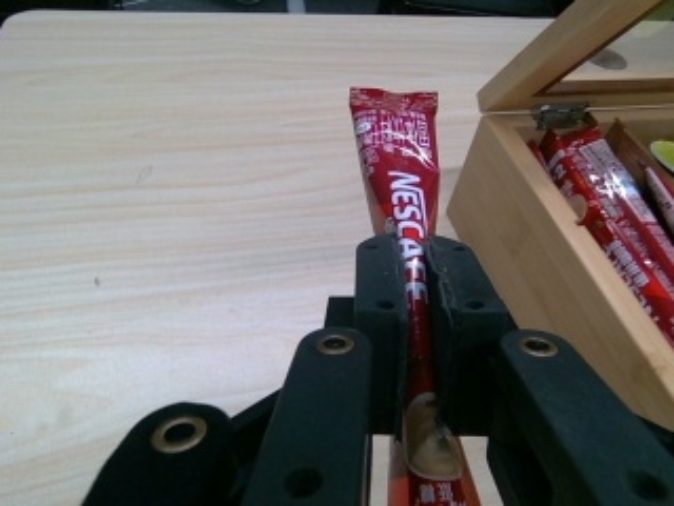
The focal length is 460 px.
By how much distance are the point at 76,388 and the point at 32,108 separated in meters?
0.22

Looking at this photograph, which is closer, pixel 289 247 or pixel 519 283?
pixel 519 283

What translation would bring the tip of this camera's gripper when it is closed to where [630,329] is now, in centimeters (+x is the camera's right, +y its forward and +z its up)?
(8.6, 4.2, -2.0)

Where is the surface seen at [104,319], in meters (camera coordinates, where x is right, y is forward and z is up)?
(-0.111, 0.228, -0.032)

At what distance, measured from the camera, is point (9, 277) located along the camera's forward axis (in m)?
0.24

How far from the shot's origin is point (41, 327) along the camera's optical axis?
223mm

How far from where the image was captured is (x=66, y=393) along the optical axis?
8.08 inches

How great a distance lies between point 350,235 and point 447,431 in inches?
7.92

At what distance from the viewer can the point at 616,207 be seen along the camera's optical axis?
204 millimetres

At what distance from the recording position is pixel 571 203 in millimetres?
213

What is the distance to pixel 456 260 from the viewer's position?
89mm

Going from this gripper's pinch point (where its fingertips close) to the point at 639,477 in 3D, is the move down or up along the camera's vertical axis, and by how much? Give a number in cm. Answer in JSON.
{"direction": "down", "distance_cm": 1.6}

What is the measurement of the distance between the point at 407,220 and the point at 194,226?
19.6 cm

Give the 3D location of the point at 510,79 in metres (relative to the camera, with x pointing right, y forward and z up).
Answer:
(0.082, 0.208, 0.082)

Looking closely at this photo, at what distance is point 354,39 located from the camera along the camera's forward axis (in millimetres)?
427

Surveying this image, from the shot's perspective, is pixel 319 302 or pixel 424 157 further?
pixel 319 302

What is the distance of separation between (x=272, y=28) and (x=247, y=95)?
4.39 inches

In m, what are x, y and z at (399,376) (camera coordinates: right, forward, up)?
(0.011, 0.076, -0.021)

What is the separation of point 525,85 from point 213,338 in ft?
0.62

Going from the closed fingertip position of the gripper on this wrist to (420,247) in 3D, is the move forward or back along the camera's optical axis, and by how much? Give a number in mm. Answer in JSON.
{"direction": "back", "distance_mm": 17}

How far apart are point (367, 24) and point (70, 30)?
0.26 meters

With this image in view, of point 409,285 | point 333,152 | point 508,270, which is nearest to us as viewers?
point 409,285

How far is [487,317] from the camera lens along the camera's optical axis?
7.4cm

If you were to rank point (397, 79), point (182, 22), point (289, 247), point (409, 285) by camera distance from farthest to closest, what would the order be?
point (182, 22)
point (397, 79)
point (289, 247)
point (409, 285)

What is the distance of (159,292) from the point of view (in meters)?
0.24

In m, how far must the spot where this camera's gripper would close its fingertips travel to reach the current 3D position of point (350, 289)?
0.14

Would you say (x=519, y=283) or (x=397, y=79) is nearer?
(x=519, y=283)
